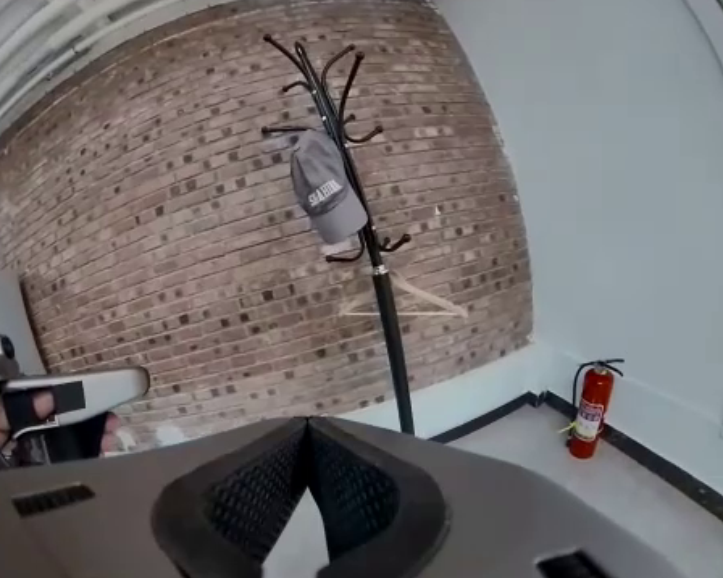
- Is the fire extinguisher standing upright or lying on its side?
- Standing upright
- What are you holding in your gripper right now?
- Nothing
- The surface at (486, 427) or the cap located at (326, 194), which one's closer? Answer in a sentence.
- The cap located at (326, 194) is nearer.
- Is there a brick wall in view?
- Yes, there is a brick wall in view.
